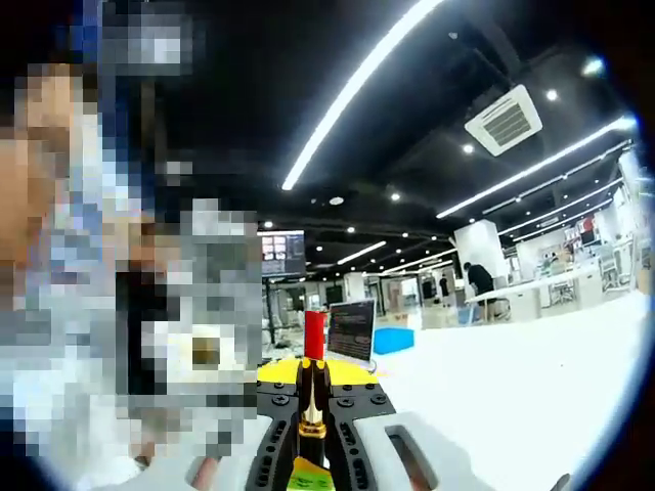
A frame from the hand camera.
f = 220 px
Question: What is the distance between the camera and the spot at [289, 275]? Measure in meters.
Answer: 1.25 meters.

